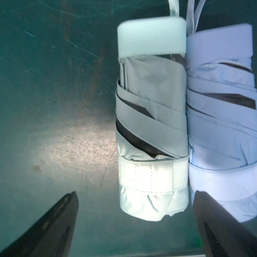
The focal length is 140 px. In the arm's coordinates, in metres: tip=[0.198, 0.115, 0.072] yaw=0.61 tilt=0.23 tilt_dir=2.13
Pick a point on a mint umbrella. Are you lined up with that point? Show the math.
Mint umbrella: at (152, 124)
Where the gripper would land: (133, 176)
Error right in the image ≈ 0.015 m
Error up in the image ≈ 0.044 m
Image right, in the arm's axes = (cos(yaw), sin(yaw)) = (cos(0.61), sin(0.61)) = (0.820, 0.573)
Image up, in the arm's axes = (-sin(yaw), cos(yaw)) = (-0.573, 0.820)
Move = error right · image right + error up · image up = 0.015 · (0.820, 0.573) + 0.044 · (-0.573, 0.820) = (-0.013, 0.045) m
Target = tip + move = (0.198, 0.115) + (-0.013, 0.045) = (0.185, 0.160) m
Distance to move = √((-0.013)² + 0.045²) = 0.047 m
Lined up (within 0.02 m)? 0.047 ≥ 0.02, so no
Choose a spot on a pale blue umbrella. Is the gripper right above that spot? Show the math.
Pale blue umbrella: at (223, 124)
Where the gripper would land: (133, 176)
Error right in the image ≈ 0.072 m
Error up in the image ≈ 0.044 m
Image right, in the arm's axes = (cos(yaw), sin(yaw)) = (cos(0.61), sin(0.61)) = (0.820, 0.573)
Image up, in the arm's axes = (-sin(yaw), cos(yaw)) = (-0.573, 0.820)
Move = error right · image right + error up · image up = 0.072 · (0.820, 0.573) + 0.044 · (-0.573, 0.820) = (0.034, 0.077) m
Target = tip + move = (0.198, 0.115) + (0.034, 0.077) = (0.232, 0.192) m
Distance to move = √(0.034² + 0.077²) = 0.084 m
Lined up (within 0.02 m)? 0.084 ≥ 0.02, so no
